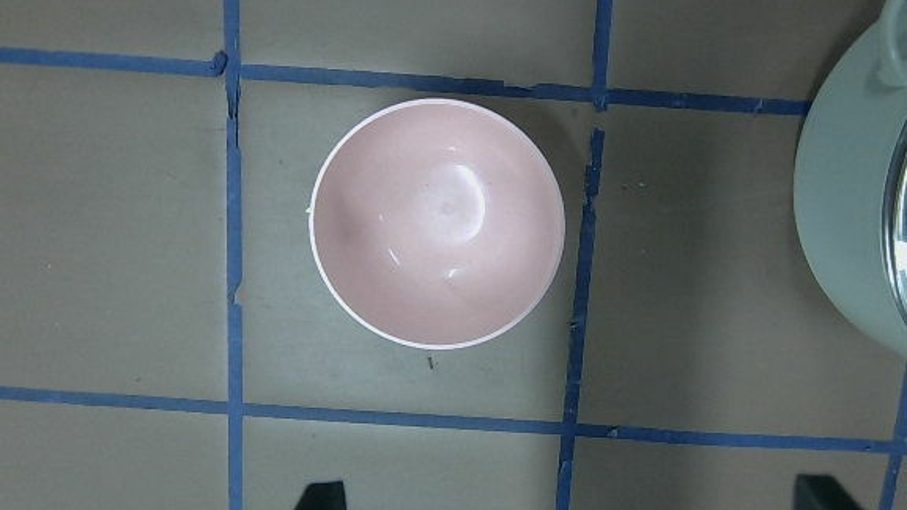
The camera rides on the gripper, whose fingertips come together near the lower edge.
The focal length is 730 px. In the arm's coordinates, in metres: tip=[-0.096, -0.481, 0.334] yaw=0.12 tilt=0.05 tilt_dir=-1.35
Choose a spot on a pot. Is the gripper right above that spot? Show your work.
Pot: at (901, 164)
Spot straight below the gripper: (529, 252)
Offset right in the picture ≈ 0.178 m
Offset up in the picture ≈ 0.056 m
Picture right, in the arm's axes = (cos(yaw), sin(yaw)) = (cos(0.12), sin(0.12)) = (0.993, 0.120)
Picture up, in the arm's axes = (-sin(yaw), cos(yaw)) = (-0.120, 0.993)
Move = offset right * picture right + offset up * picture up = 0.178 * (0.993, 0.120) + 0.056 * (-0.120, 0.993) = (0.170, 0.077) m
Goal = tip + move = (-0.096, -0.481) + (0.170, 0.077) = (0.074, -0.404) m
Length of the move = sqrt(0.170^2 + 0.077^2) = 0.187 m
Lined up (within 0.02 m)? 0.187 >= 0.02, so no
